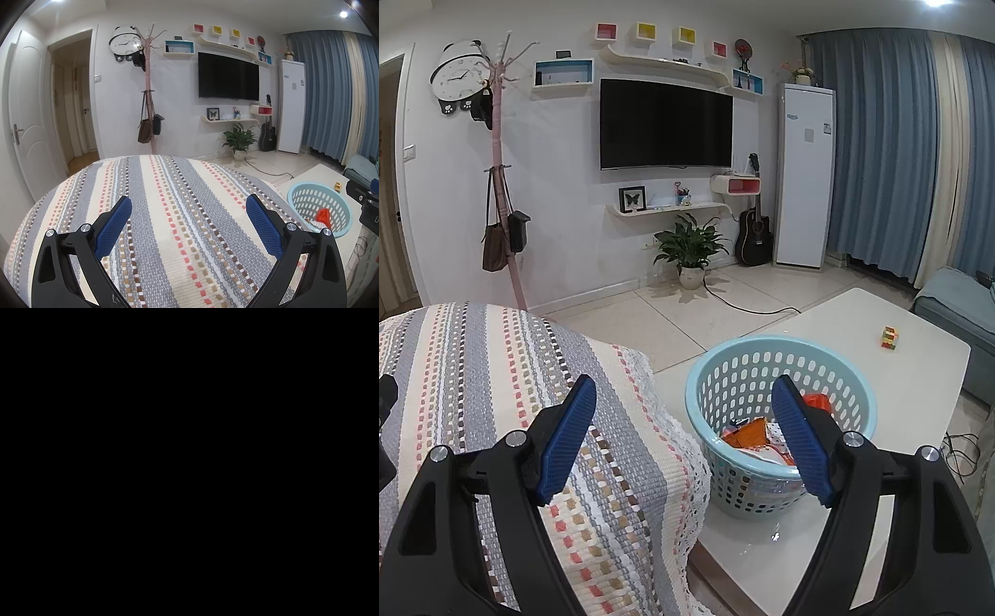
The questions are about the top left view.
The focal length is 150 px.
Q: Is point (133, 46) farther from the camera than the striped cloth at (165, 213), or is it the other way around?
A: Point (133, 46)
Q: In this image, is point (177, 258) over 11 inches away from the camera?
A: No
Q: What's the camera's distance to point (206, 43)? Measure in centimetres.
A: 154.0 centimetres
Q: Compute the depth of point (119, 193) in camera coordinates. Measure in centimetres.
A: 27.5 centimetres
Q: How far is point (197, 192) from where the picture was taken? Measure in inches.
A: 11.2 inches
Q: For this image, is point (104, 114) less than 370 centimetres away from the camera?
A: Yes
